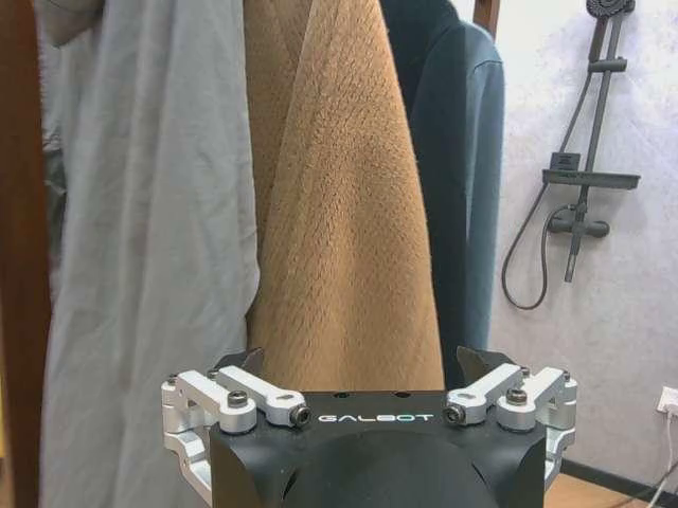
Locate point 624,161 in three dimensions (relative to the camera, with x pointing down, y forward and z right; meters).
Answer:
(-0.337, 1.400, 0.957)

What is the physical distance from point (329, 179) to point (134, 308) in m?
0.13

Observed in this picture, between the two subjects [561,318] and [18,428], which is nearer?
[18,428]

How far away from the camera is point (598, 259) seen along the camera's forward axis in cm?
147.0

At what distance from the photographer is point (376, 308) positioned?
260mm

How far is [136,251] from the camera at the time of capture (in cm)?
20.5

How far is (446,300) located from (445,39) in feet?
0.76

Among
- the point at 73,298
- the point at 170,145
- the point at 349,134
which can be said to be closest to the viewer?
the point at 170,145

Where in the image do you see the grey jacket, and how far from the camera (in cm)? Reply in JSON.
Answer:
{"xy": [147, 266], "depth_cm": 20.5}

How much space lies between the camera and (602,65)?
133.1cm

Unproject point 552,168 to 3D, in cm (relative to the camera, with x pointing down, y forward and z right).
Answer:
(-31.0, 139.3, 70.8)

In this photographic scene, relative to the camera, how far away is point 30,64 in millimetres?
316

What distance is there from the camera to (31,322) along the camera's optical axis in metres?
0.34

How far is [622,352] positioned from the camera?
4.830ft

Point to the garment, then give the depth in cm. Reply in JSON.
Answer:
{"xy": [465, 180], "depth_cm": 37.2}

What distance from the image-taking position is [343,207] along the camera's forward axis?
0.805ft

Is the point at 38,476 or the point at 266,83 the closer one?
the point at 266,83

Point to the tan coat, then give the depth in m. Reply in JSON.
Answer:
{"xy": [351, 233], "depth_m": 0.250}

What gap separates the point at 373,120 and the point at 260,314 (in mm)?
135

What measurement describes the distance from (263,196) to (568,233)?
1.50 metres
